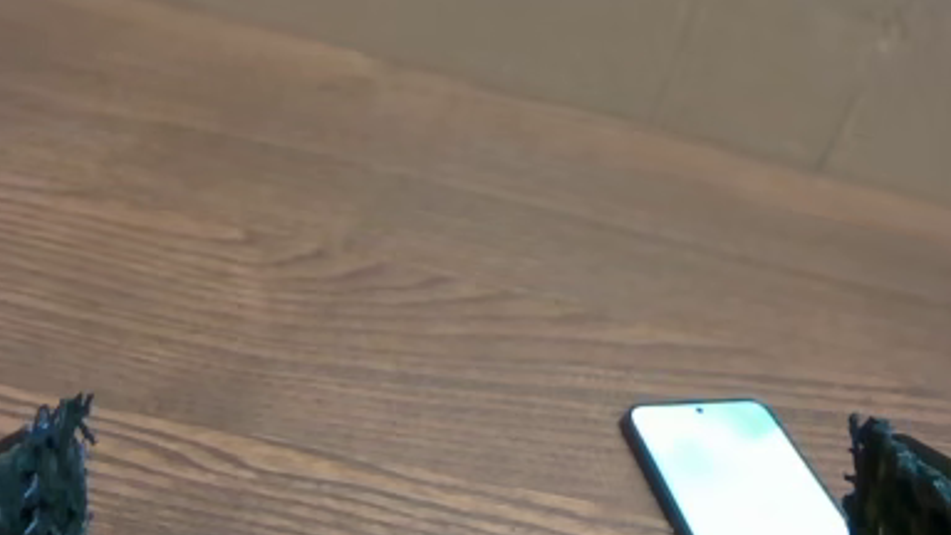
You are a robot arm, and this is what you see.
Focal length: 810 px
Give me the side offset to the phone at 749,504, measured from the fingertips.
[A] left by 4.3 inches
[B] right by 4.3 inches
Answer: B
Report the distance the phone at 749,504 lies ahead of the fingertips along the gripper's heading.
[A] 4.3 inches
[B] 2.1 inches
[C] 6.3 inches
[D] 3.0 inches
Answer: C
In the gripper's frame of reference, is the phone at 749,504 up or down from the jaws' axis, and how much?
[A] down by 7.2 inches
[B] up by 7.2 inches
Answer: A
